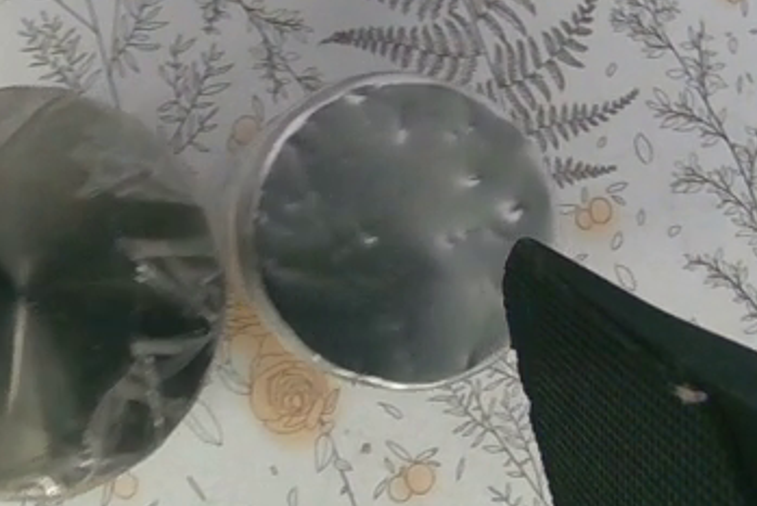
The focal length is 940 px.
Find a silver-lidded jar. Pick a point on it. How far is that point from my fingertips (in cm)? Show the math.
Where the fingertips would meet: pixel (233, 256), depth ≈ 14.9 cm
Silver-lidded jar: pixel (387, 192), depth ≈ 16.3 cm
Forward = object depth − fingertip depth = 16.3 − 14.9 = 1.4 cm
Right of the fingertips ≈ 2.6 cm
Down from the fingertips ≈ -0.9 cm
Total distance = √(forward² + right² + down²) = √(1.4² + 2.6² + (-0.9)²) = 3.1 cm
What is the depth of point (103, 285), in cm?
15.4
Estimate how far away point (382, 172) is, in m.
0.163
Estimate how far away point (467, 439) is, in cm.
31.1
